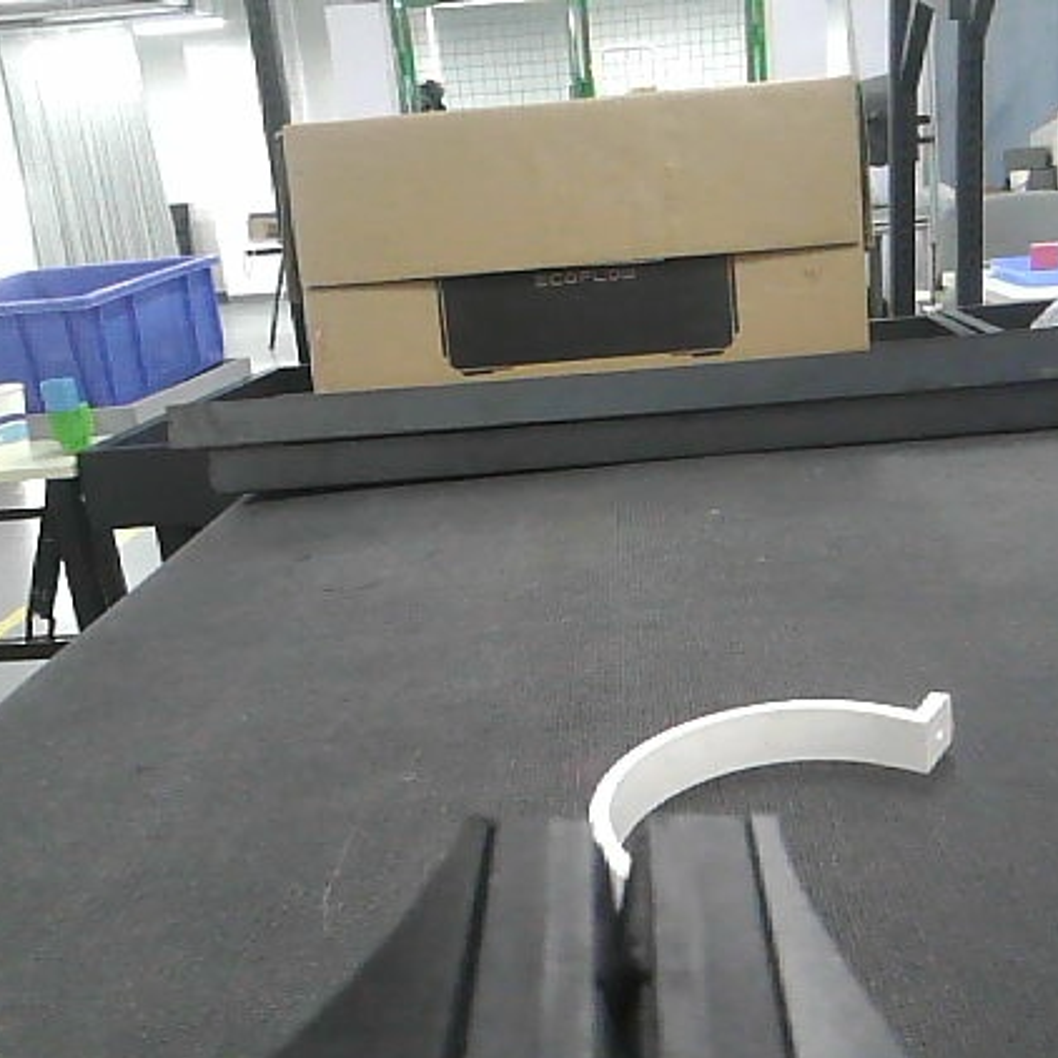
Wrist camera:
the black panel at (580,314) tip-to-tip length ... 242mm.
the cardboard box at (575,174) vs the blue bin at (33,324) closest ... The cardboard box.
the cardboard box at (575,174) / the black panel at (580,314) distance ... 111mm.
the black panel at (580,314) aperture needed ... 73mm.
